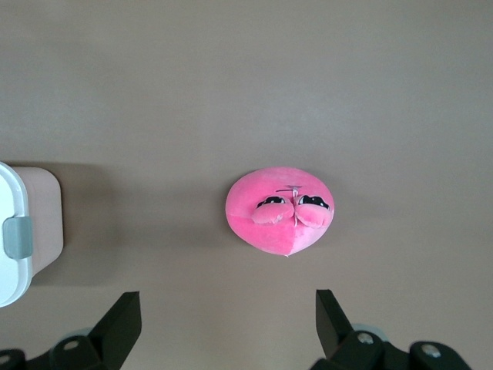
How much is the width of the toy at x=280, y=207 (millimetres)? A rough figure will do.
175mm
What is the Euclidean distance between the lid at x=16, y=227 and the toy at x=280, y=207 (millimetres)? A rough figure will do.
397mm
